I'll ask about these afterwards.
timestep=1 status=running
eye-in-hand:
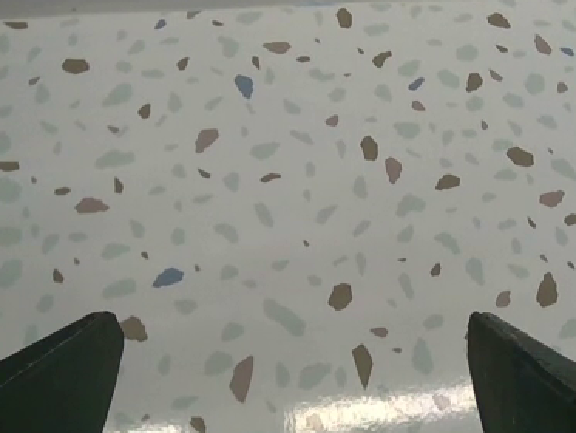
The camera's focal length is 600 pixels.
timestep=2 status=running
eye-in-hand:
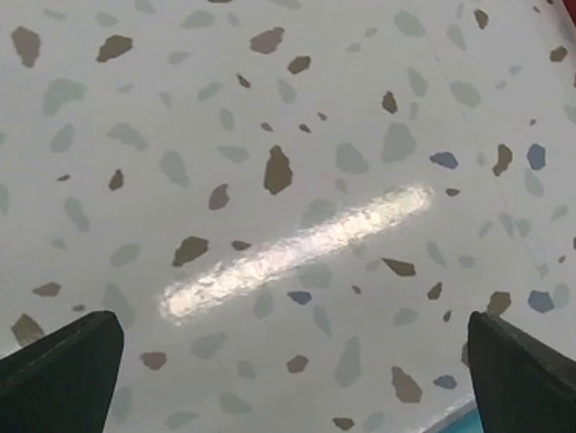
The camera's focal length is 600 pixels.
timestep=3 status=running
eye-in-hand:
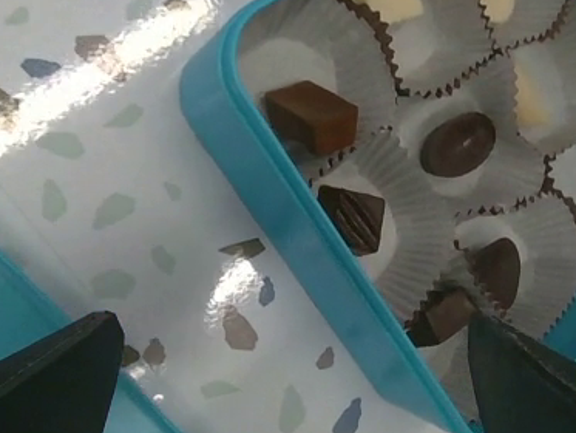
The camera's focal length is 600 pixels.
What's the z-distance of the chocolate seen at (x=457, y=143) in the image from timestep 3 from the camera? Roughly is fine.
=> 0.26 meters.
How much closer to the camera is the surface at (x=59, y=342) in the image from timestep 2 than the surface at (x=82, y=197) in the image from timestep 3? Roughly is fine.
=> 0.10 meters.
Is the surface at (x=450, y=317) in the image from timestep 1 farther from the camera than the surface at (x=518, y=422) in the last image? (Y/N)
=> Y.
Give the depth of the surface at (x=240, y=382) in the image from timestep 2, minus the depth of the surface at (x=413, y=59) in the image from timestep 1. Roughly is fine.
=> -0.19 meters.
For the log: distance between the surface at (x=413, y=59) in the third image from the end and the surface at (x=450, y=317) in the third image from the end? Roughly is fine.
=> 0.20 meters.
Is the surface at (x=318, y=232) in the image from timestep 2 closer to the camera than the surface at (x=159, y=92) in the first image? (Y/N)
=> Y.
